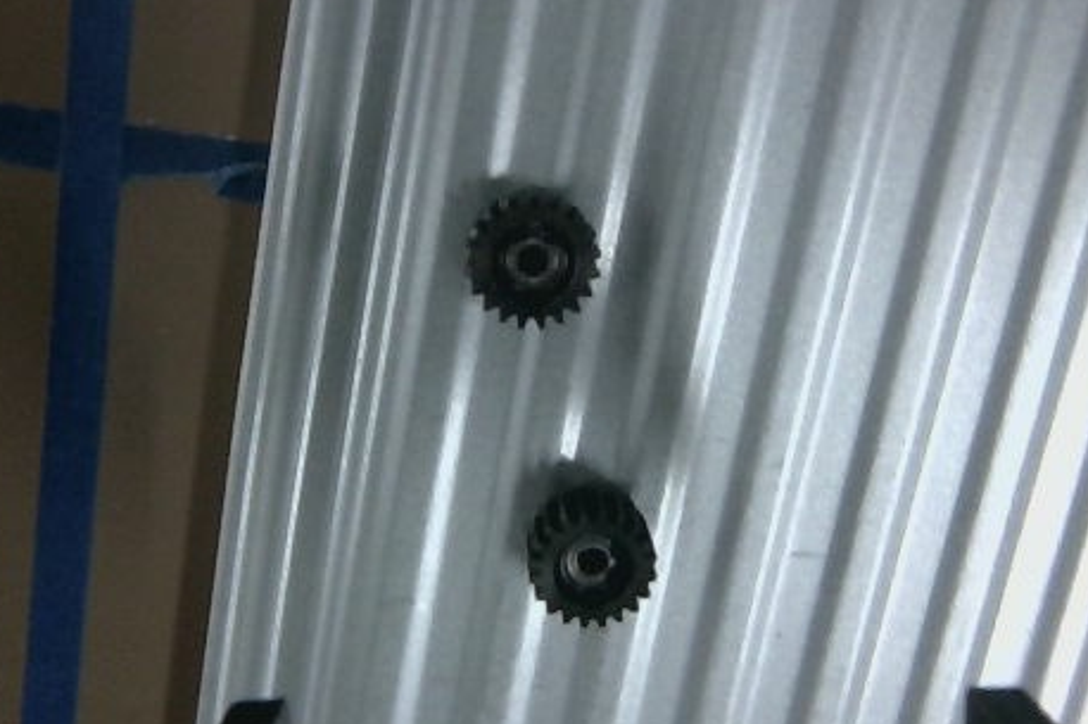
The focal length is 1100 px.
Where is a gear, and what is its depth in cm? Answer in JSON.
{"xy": [590, 535], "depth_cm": 18.4}
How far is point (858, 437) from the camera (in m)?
0.192
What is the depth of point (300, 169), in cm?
18.0
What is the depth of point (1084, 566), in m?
0.197
